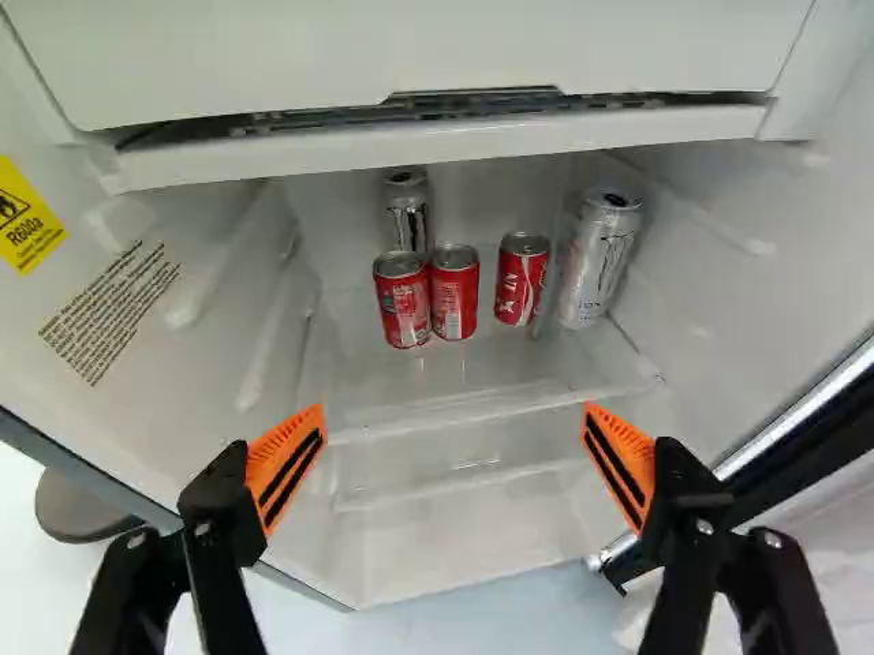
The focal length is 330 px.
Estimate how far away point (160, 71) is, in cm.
11.7
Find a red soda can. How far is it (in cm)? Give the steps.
Location: (519, 281)
Edge pixels: (517, 326), (526, 233)
Size in pixels = sqrt((526 - 517)**2 + (326 - 233)**2) = 93 px
Actual size ~ 11.1 cm
Distance from the camera = focal length * actual size / size in pixels = 330 * 11.1 / 93 = 39.4 cm
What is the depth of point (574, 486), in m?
0.597
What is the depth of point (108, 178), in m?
0.142
